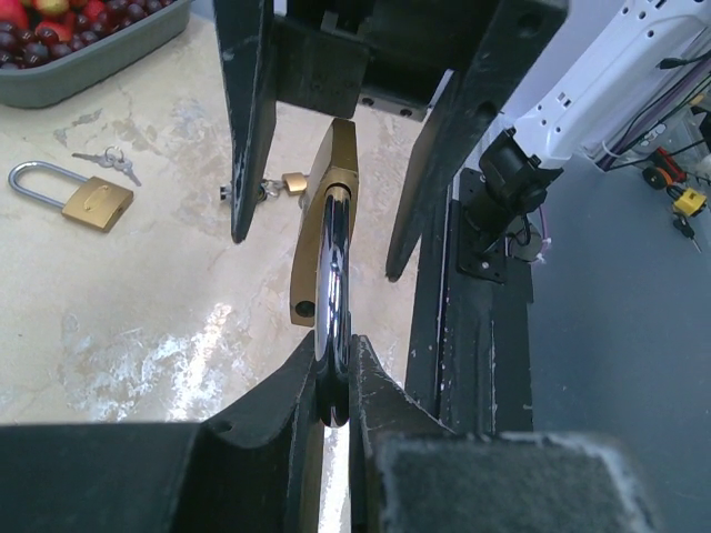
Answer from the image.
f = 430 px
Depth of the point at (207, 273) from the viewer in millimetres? roughly 462 mm
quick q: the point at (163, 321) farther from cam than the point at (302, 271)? yep
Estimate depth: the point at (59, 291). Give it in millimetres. roughly 405 mm
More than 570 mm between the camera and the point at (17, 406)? nope
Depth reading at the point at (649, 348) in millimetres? roughly 589 mm
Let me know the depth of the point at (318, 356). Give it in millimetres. roughly 109 mm
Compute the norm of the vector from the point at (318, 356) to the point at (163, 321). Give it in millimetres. roughly 363 mm
